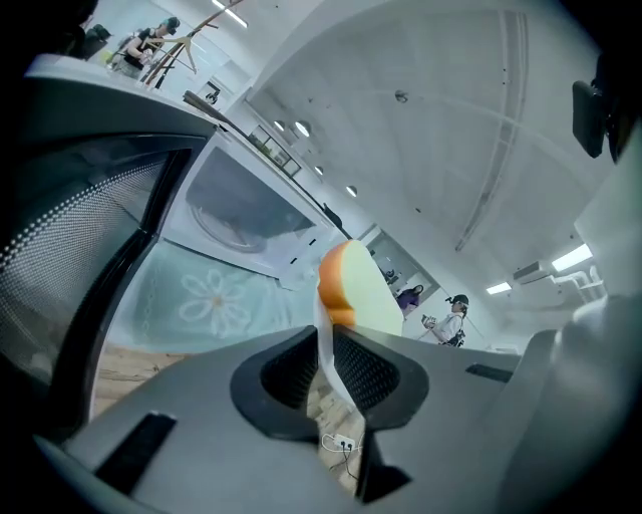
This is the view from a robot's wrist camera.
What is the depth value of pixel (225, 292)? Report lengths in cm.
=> The depth is 28.7 cm.
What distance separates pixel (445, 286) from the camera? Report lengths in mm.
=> Maybe 4051 mm.
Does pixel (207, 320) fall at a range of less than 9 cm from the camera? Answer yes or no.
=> No.
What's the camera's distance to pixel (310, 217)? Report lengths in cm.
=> I'd say 36.0 cm.
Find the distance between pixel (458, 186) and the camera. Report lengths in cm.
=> Roughly 253.2 cm from the viewpoint.
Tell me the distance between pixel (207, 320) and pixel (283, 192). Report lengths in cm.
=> That's roughly 27.8 cm.
